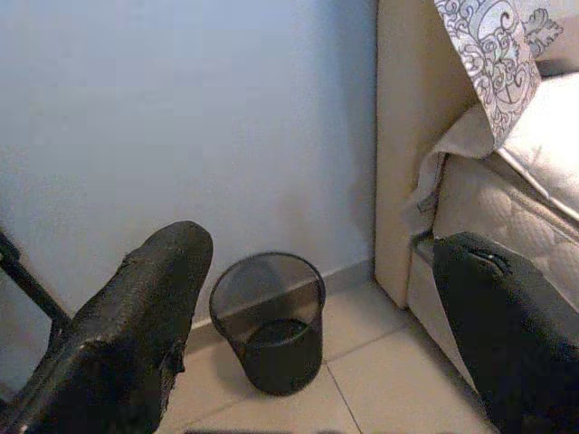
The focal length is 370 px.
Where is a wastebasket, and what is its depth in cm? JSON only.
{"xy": [270, 320], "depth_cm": 97.8}
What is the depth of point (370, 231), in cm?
99.6
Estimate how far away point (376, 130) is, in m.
0.837
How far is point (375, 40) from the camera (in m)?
0.719
